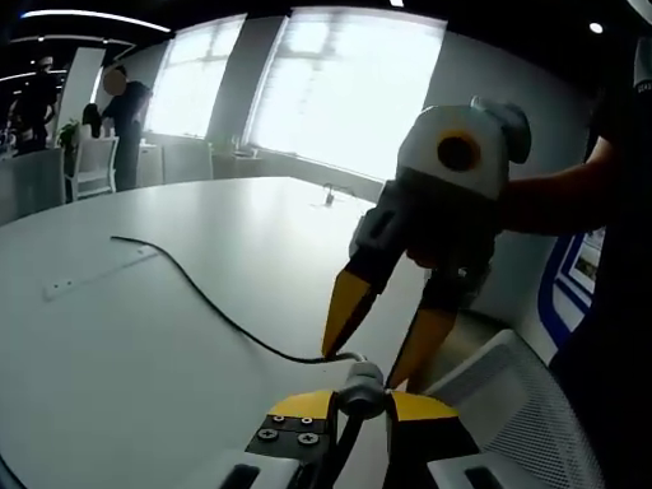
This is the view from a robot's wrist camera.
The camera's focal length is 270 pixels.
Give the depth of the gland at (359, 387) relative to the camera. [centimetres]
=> Approximately 10.1 cm
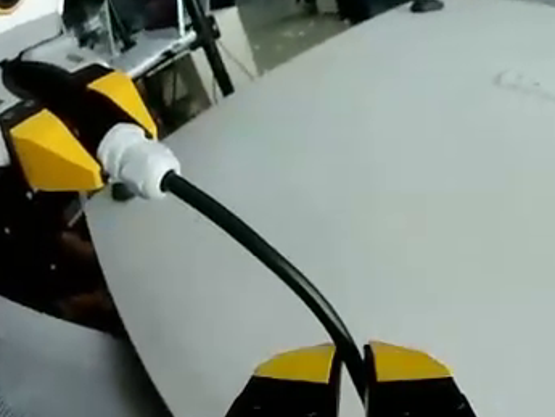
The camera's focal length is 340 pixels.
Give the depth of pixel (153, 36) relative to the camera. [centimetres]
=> Approximately 70.0 cm
